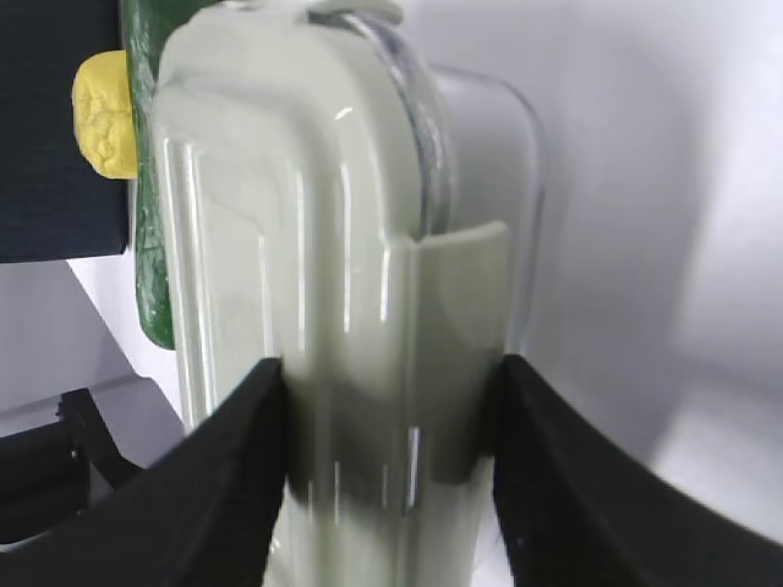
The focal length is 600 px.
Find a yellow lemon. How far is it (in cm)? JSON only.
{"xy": [104, 131], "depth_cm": 28.5}
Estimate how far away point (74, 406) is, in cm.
59.9
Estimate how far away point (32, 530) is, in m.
0.53
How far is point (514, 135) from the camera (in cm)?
13.5
